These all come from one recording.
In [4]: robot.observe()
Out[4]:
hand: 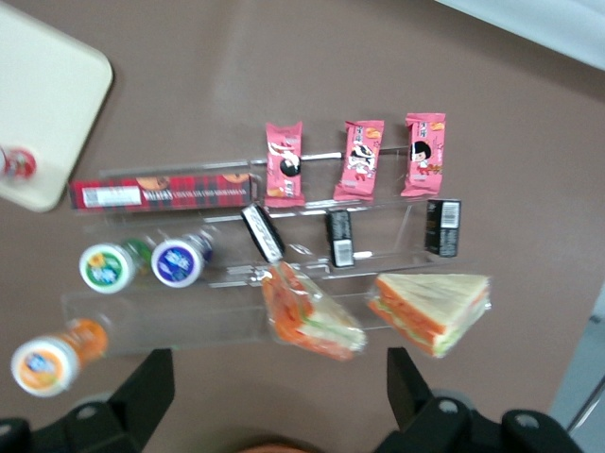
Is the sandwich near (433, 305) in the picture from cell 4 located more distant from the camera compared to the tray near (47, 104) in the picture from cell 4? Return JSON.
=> {"result": false}
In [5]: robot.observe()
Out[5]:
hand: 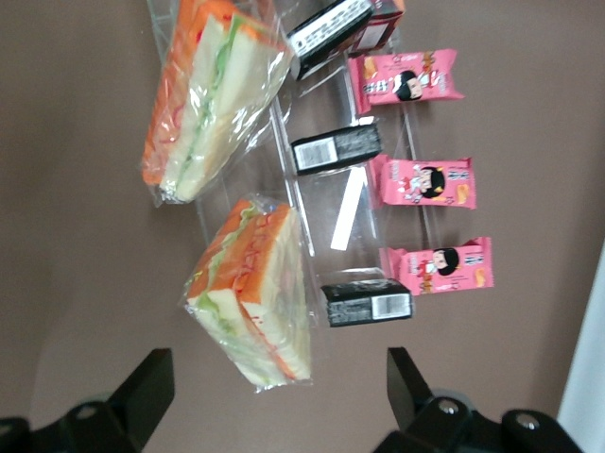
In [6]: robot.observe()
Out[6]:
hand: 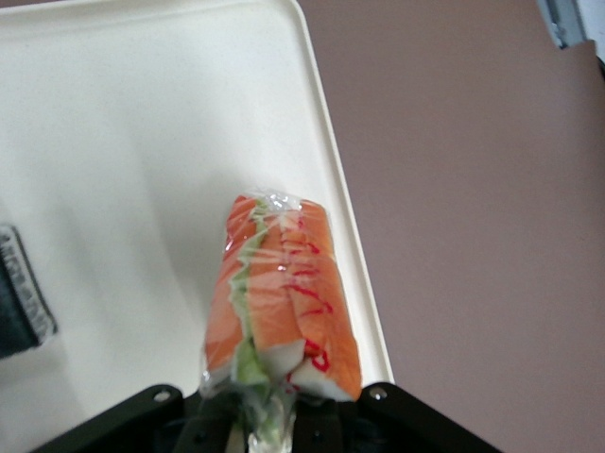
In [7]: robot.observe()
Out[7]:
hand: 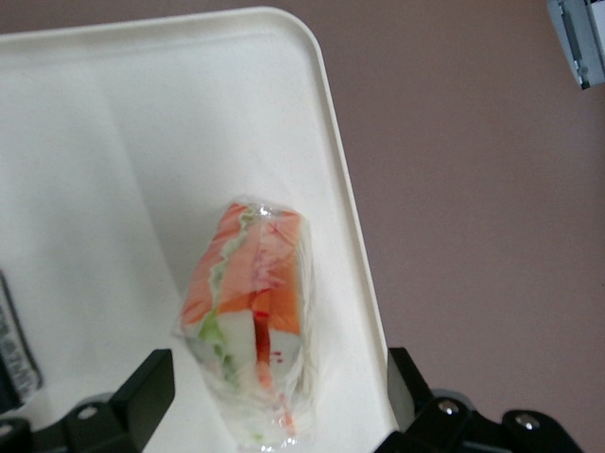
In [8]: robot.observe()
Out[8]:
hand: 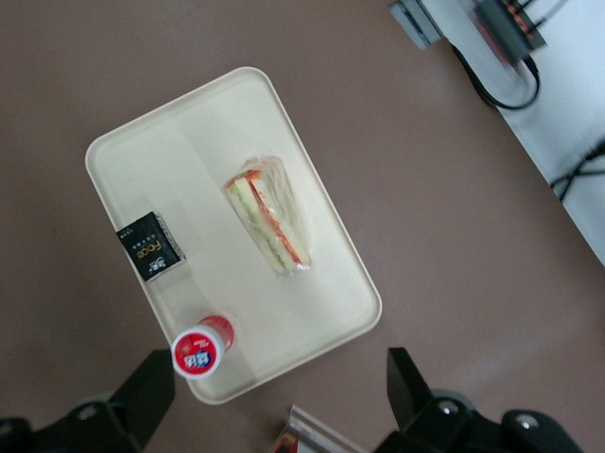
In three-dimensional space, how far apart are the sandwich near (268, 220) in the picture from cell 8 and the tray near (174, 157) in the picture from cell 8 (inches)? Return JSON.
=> {"result_in": 7.1}
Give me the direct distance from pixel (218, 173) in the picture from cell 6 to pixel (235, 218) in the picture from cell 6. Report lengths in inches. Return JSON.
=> {"result_in": 3.1}
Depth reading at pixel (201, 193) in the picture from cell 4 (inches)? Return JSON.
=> {"result_in": 18.7}
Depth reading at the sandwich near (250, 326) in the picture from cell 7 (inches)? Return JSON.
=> {"result_in": 5.0}
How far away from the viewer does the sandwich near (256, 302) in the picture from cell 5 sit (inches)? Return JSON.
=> {"result_in": 7.1}
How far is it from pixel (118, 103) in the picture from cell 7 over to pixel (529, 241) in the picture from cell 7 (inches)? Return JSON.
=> {"result_in": 11.8}
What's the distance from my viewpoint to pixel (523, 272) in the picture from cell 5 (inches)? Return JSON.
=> {"result_in": 18.8}
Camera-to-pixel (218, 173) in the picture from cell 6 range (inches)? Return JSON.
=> {"result_in": 9.6}
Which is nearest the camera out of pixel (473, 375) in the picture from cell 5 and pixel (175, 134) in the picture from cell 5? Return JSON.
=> {"result": "pixel (175, 134) in the picture from cell 5"}
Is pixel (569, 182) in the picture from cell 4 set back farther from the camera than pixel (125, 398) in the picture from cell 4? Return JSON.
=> {"result": true}
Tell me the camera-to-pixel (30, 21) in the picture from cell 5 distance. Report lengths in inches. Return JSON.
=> {"result_in": 15.7}
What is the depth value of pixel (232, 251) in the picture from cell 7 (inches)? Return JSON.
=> {"result_in": 6.5}
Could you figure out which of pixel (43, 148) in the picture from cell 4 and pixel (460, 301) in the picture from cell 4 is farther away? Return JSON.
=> {"result": "pixel (43, 148) in the picture from cell 4"}
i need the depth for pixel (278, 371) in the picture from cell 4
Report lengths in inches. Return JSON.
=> {"result_in": 24.2}
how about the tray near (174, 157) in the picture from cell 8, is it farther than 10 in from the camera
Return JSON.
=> {"result": true}
